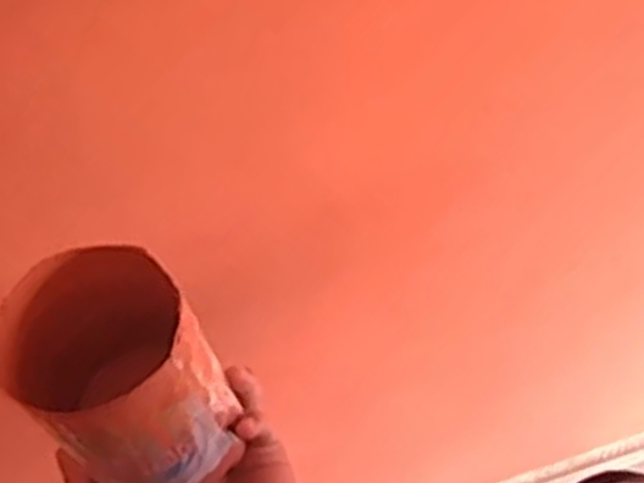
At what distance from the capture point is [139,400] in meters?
0.420

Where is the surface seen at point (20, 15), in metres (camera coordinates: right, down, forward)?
(-0.162, -0.123, 0.540)

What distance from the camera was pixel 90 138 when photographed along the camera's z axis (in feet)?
2.211

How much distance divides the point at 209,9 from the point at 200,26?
19mm

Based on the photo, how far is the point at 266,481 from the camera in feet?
1.708

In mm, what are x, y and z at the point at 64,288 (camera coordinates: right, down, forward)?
(-114, 21, 440)

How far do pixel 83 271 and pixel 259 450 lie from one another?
0.502ft

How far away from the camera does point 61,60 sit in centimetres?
58.8

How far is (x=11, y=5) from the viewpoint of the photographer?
529 mm

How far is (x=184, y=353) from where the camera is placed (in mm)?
434

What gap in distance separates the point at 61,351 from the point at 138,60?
0.836 feet

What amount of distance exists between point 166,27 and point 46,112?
0.096m

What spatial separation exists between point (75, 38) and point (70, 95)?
5.7 cm

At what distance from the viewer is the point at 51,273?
0.440 m

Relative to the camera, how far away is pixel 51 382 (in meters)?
0.423

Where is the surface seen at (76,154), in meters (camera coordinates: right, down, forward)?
(-0.168, -0.060, 0.678)

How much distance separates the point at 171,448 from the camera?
1.488 ft
